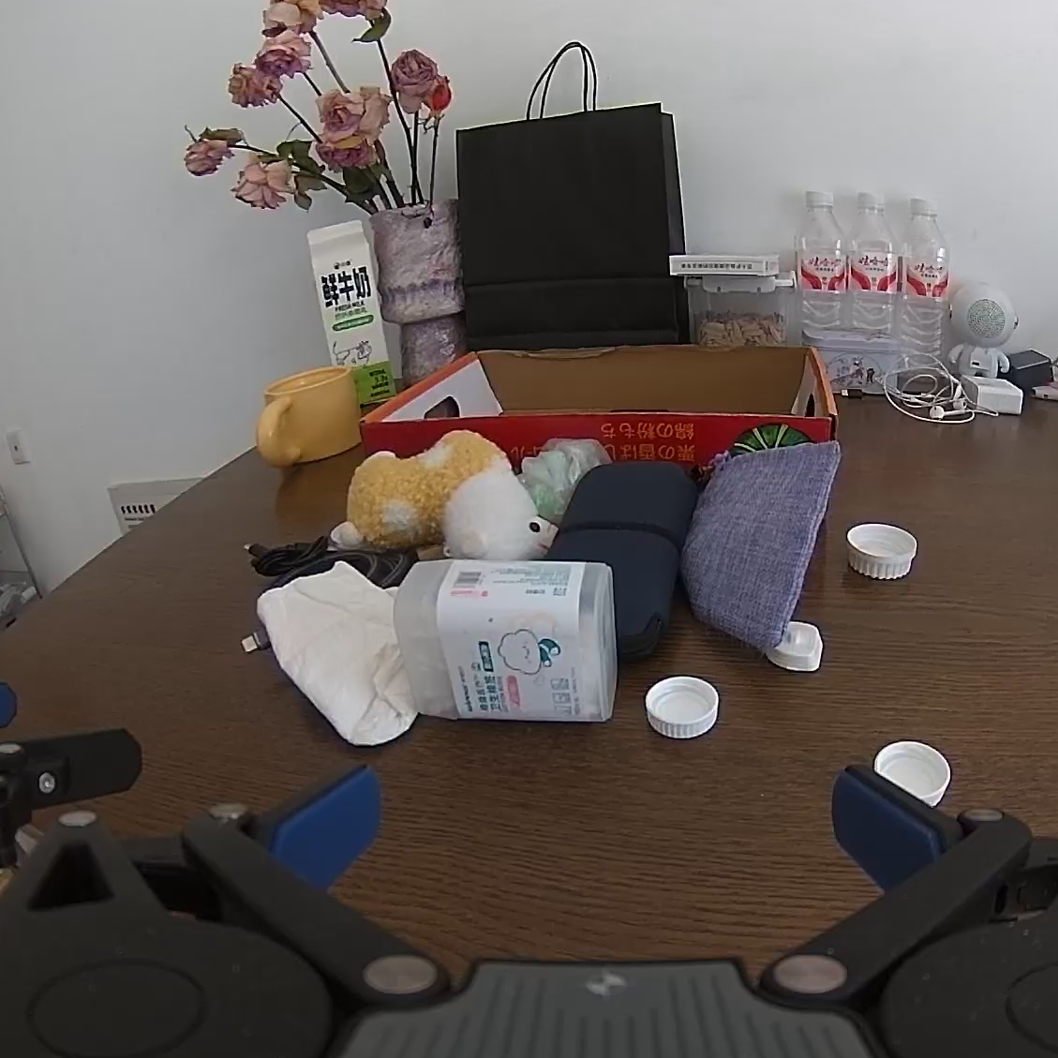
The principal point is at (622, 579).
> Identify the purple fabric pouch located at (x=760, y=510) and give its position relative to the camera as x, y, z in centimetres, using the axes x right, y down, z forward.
(7.3, -4.6, 32.7)
